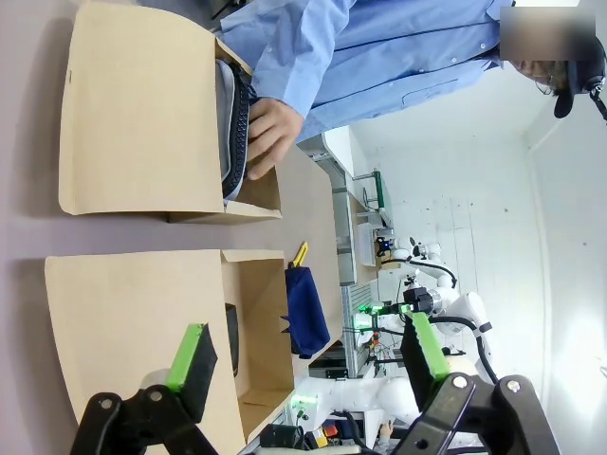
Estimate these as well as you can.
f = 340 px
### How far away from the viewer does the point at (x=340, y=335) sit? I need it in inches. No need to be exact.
45

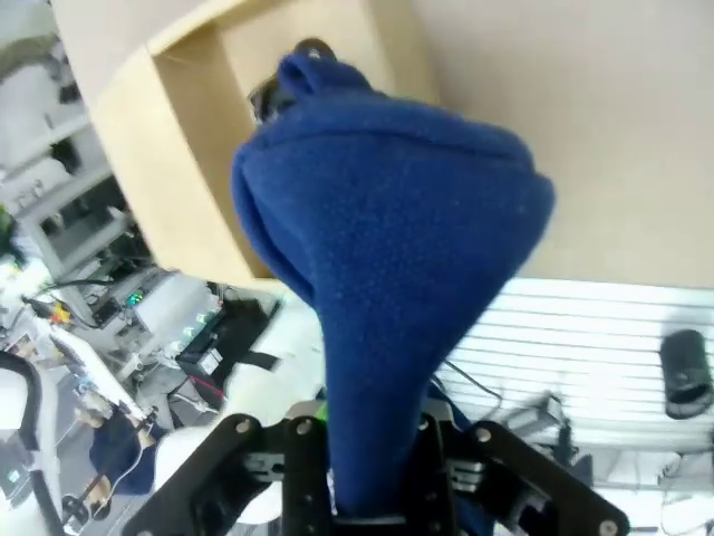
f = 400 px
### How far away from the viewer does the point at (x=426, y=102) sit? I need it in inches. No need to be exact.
10

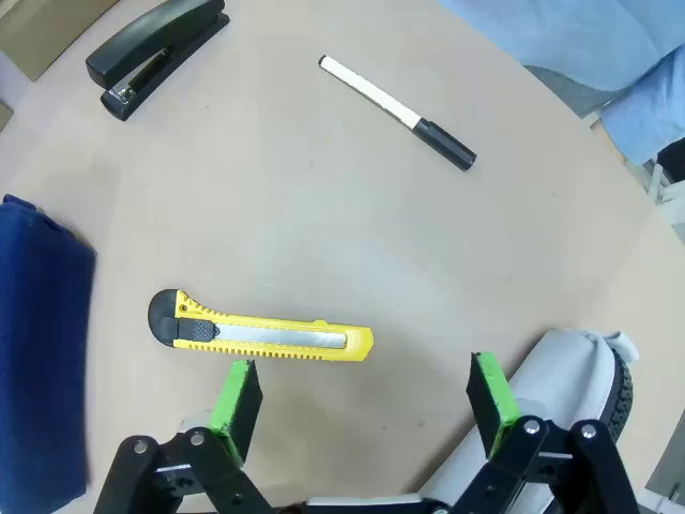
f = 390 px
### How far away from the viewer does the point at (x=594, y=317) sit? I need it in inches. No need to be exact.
11

